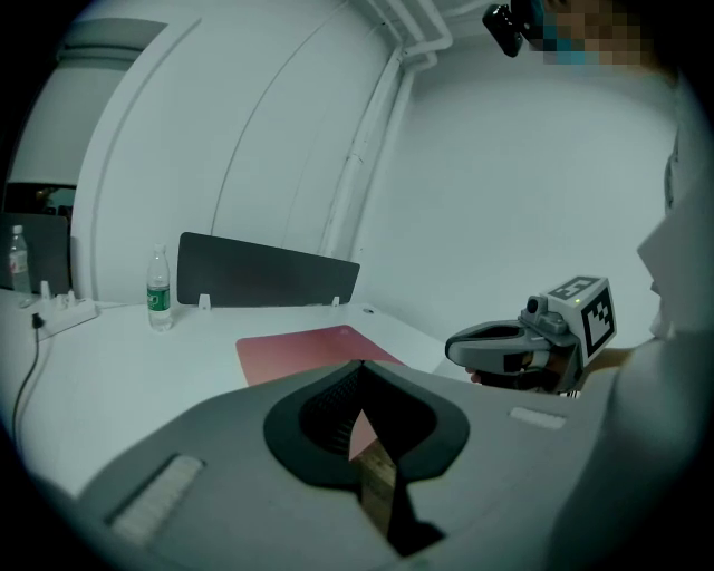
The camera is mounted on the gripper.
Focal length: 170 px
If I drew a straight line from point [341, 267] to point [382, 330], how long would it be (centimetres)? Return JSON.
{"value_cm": 36.7}
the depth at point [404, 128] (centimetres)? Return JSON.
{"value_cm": 95.6}
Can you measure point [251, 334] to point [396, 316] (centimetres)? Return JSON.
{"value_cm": 77.3}
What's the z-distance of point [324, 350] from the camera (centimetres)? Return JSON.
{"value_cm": 49.3}
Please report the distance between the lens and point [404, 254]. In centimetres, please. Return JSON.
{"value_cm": 97.1}
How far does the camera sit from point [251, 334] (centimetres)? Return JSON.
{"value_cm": 44.8}
